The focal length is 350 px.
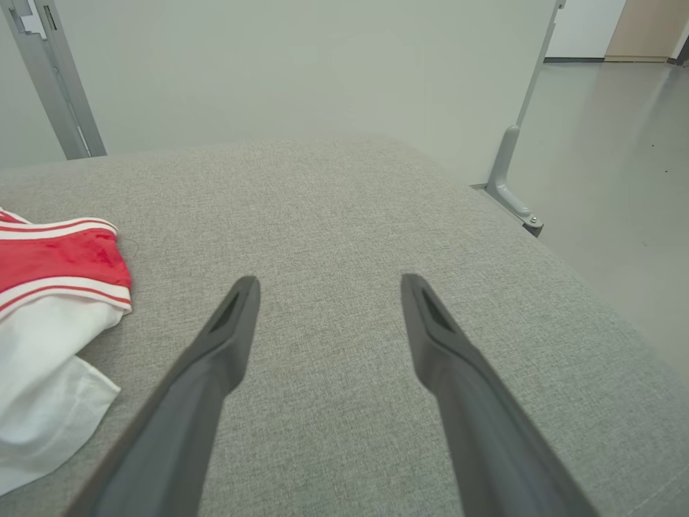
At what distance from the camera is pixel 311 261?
0.846 ft

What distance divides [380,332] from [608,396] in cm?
13.3

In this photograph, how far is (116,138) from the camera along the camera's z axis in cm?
64.9

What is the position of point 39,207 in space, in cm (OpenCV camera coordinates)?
(-26.8, -4.5, 28.3)

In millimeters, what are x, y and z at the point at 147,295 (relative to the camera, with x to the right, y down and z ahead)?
(-127, 24, 217)

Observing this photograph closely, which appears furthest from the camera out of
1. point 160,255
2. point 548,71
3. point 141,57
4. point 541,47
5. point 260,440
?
point 548,71

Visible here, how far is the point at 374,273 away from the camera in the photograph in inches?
10.07

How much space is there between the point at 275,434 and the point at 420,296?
4.68 inches

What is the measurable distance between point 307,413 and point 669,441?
0.193 meters

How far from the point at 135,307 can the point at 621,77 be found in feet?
12.995

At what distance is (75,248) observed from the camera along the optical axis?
0.211m

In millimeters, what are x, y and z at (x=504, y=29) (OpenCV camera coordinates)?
(344, -494, 772)

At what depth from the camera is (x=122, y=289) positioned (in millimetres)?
206

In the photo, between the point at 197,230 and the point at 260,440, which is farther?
the point at 197,230

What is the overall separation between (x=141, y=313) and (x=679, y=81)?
13.708 ft

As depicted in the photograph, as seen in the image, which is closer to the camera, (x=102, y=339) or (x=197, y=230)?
(x=102, y=339)

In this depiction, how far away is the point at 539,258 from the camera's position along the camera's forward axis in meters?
0.299

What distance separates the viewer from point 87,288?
0.186m

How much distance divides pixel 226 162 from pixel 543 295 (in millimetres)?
327

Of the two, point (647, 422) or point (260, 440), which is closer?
point (260, 440)

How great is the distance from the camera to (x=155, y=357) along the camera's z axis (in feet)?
0.614

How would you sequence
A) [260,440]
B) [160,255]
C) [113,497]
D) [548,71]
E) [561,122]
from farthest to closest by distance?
[548,71], [561,122], [160,255], [260,440], [113,497]

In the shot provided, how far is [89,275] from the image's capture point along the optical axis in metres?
0.195
